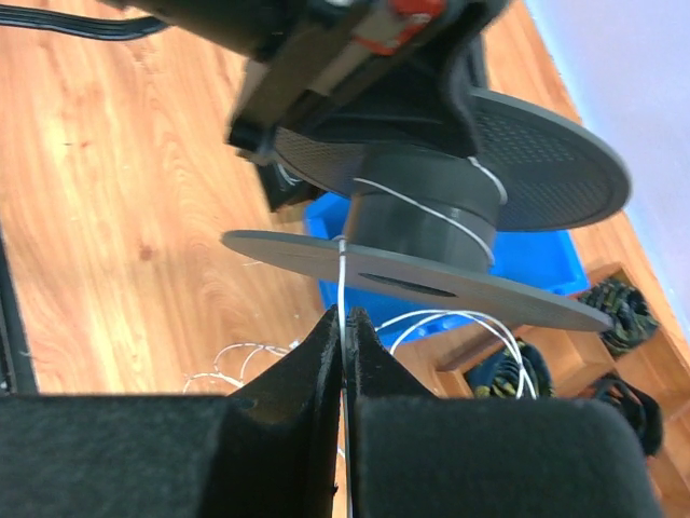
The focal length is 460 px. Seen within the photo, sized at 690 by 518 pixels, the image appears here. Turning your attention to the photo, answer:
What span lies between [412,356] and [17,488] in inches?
19.13

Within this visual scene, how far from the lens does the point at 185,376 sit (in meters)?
0.45

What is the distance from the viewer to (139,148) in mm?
496

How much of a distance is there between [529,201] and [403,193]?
77 mm

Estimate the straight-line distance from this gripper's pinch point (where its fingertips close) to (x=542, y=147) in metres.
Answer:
0.11

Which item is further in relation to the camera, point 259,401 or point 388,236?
point 388,236

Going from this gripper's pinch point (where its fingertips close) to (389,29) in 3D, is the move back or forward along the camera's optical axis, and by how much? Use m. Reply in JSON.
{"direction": "back", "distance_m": 0.063}

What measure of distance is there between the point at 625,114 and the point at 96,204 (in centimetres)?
64.3

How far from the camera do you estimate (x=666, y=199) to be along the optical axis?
0.57 meters

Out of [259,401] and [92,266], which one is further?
[92,266]

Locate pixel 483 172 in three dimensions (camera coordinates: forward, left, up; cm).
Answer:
(22.0, -6.7, 4.2)

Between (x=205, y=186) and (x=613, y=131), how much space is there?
0.54m

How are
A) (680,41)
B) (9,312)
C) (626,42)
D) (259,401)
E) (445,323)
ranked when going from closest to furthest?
(259,401)
(445,323)
(9,312)
(680,41)
(626,42)

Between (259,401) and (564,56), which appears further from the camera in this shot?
(564,56)

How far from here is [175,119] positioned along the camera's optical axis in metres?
0.51

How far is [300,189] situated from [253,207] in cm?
7.1

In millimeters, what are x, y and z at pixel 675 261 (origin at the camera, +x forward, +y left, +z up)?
(577, -429, -4)

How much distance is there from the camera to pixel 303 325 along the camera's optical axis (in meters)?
0.48

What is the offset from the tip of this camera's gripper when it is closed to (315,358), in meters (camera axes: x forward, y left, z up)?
(-0.051, 0.007, -0.002)

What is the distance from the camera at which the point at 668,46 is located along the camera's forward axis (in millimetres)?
518

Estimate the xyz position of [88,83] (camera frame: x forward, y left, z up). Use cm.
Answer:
(50.2, 27.2, 18.7)

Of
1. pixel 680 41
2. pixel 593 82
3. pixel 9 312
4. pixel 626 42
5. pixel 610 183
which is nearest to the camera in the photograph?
pixel 610 183

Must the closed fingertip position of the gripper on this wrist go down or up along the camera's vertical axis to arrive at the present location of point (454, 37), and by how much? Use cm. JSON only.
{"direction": "up", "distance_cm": 6.8}

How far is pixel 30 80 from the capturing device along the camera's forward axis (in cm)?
49.0

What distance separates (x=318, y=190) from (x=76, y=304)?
10.01 inches

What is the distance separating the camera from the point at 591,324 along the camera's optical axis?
0.19m

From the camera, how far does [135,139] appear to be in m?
0.50
